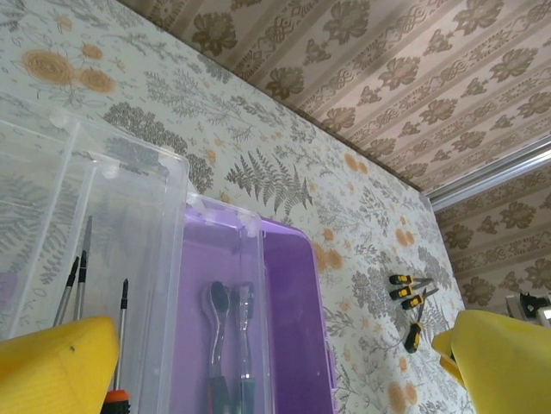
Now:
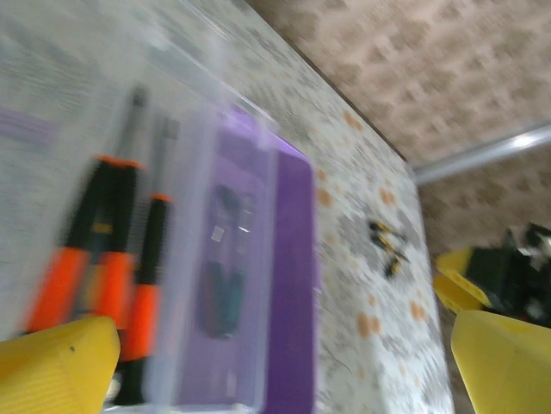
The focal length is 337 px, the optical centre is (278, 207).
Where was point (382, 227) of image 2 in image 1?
[403, 278]
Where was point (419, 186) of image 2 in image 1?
[438, 214]
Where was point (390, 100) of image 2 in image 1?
[392, 134]
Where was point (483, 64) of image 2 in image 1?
[485, 87]
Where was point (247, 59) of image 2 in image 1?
[232, 130]
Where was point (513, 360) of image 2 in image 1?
on the gripper
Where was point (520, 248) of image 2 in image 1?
out of view
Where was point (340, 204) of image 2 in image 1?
[353, 262]
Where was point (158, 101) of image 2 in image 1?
[136, 203]
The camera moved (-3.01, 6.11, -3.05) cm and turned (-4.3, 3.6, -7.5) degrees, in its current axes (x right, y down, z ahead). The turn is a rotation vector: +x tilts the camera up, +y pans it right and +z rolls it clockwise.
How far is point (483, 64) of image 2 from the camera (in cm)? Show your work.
Match in image 1: (485, 87)
Lens distortion: small
With the camera's turn undone = (485, 87) rotated by (4.3, -3.6, 7.5) degrees = (477, 90)
Shift in y = 90 - 64 = 26 px
Pixels from centre = 90 - 207 = -117 px
Depth = (focal length * move down - pixels from centre * move ahead) / shift = (337 * 6.11 - (-117) * (-3.05)) / 26 = (2059.07 - 356.85) / 26 = 1702.22 / 26 = 65.5 cm
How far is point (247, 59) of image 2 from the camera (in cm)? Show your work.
Match in image 1: (232, 130)
Lens distortion: small
With the camera's turn undone = (232, 130) rotated by (4.3, -3.6, 7.5) degrees = (222, 95)
Shift in y = 95 - 59 = 36 px
Pixels from centre = 95 - 207 = -112 px
Depth = (focal length * move down - pixels from centre * move ahead) / shift = (337 * 6.11 - (-112) * (-3.05)) / 36 = (2059.07 - 341.6) / 36 = 1717.47 / 36 = 47.7 cm
